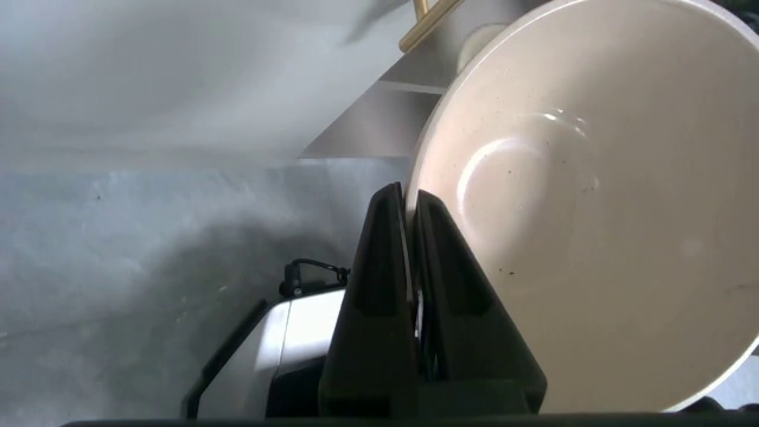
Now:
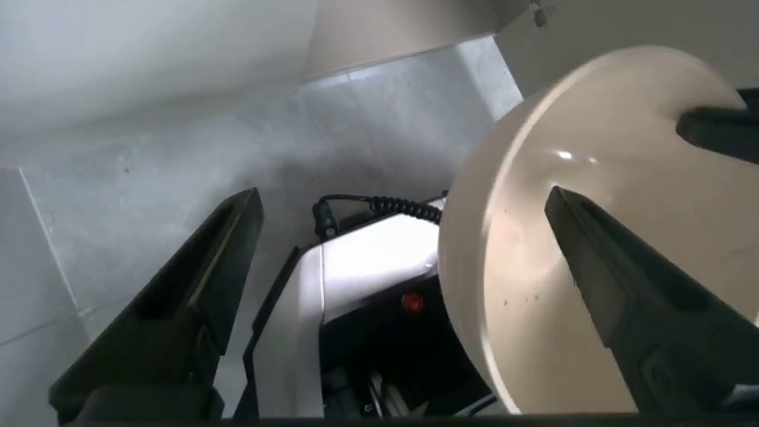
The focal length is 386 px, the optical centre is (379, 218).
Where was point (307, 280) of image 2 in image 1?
[270, 333]
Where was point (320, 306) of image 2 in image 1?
[277, 360]
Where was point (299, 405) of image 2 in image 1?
out of view
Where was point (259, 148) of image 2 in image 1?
[233, 205]
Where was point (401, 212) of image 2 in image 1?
hidden
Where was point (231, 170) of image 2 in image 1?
[202, 219]
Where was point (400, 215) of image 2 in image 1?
hidden
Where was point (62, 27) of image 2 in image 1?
[164, 86]
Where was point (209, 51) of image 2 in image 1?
[247, 123]
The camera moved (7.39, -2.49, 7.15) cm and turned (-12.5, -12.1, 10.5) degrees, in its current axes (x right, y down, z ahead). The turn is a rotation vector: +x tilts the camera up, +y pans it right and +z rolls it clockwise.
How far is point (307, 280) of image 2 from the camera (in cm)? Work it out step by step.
In image 1: (270, 333)
Lens distortion: small
Corrected for the turn = (270, 333) rotated by (12.5, 12.1, -10.5) degrees = (370, 253)
Shift in x = 370 − 307 = 63 px
Pixels from centre = 370 − 379 = -9 px
Depth = (focal length × move right − pixels from centre × move ahead) / shift = (386 × 7.39 − (-9) × 7.15) / 63 = (2852.54 − (-64.35)) / 63 = 2916.89 / 63 = 46.3 cm
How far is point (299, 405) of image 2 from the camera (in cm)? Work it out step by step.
In image 1: out of view, so can't triangulate
Depth by eye ≈ 48.1 cm
